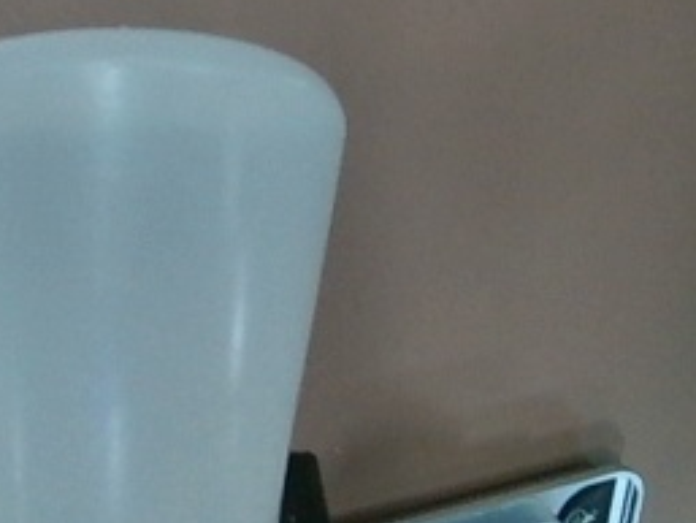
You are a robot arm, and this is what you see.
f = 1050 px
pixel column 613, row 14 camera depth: 0.430m
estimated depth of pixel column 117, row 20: 0.337m
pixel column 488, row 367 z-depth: 0.494m
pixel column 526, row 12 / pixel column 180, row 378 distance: 0.319m
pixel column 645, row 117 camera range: 0.465m
